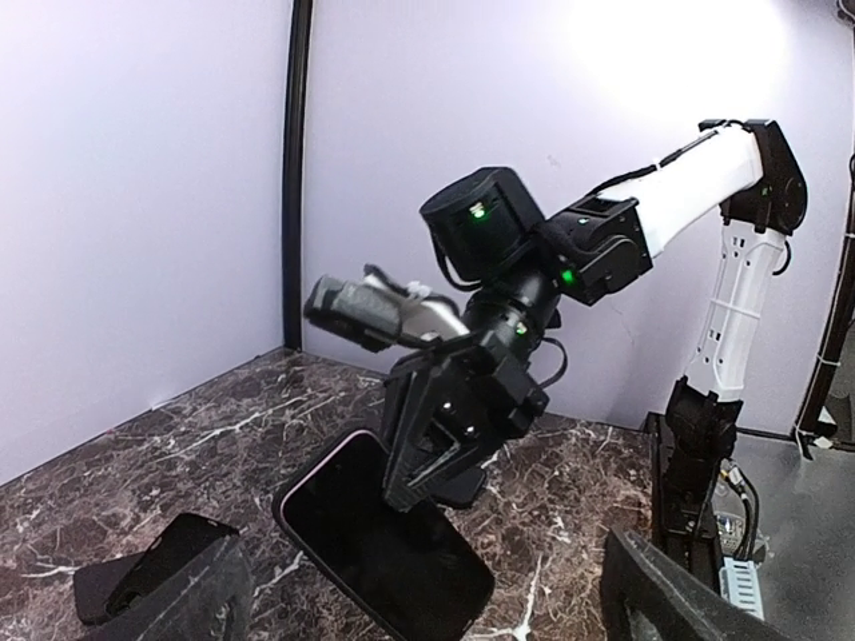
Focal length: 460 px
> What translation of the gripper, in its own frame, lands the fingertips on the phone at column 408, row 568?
left by 8 mm; down by 136 mm; forward by 96 mm
